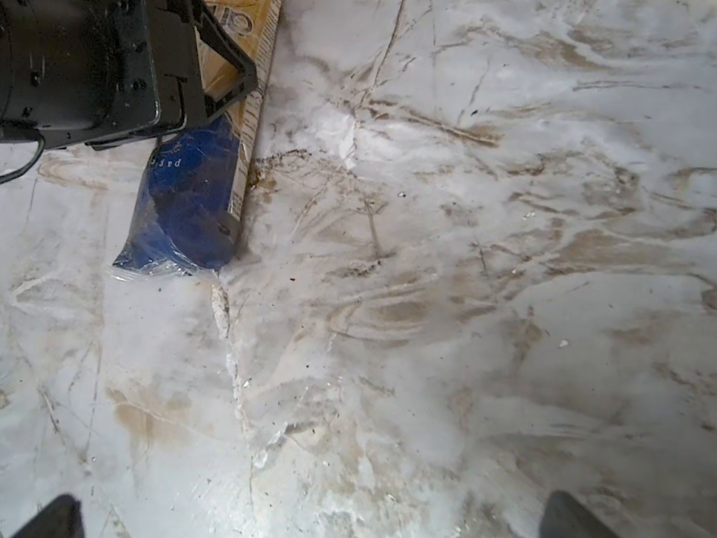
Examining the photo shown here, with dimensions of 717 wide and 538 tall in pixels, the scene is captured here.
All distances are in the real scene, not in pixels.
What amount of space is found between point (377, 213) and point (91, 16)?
161mm

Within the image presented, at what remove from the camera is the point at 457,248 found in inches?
9.49

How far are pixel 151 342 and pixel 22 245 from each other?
142mm

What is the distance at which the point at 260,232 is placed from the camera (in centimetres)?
27.1

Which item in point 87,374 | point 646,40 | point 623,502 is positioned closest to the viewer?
point 623,502

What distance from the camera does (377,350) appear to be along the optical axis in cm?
23.6

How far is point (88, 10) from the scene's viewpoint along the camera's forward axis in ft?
0.621

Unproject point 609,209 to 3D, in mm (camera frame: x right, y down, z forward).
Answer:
(115, -26, 229)

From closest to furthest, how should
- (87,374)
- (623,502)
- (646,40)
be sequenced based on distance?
(623,502), (646,40), (87,374)

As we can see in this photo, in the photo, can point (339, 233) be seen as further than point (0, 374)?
No

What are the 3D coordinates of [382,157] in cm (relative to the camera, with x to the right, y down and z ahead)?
(1.2, -6.0, 26.6)

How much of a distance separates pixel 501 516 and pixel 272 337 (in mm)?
131

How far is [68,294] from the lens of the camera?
29.2cm

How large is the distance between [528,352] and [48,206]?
329mm

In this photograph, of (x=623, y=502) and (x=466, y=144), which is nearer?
(x=623, y=502)

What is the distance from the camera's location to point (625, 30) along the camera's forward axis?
0.253 metres

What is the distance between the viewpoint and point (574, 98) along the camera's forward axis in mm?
249

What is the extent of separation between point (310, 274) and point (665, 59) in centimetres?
20.5

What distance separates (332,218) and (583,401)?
145mm

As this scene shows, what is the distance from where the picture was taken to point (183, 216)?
23.8 cm

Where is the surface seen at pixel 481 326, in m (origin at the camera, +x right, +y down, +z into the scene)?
(0.056, 0.025, 0.228)

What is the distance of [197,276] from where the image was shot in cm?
27.2

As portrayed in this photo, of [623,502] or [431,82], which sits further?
[431,82]
